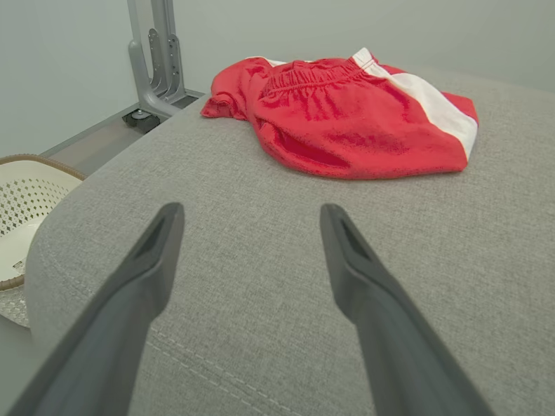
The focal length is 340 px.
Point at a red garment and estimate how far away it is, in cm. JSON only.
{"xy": [351, 121], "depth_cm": 25.7}
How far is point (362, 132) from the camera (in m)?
0.25
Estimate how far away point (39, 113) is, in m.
0.74
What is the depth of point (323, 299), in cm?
19.6
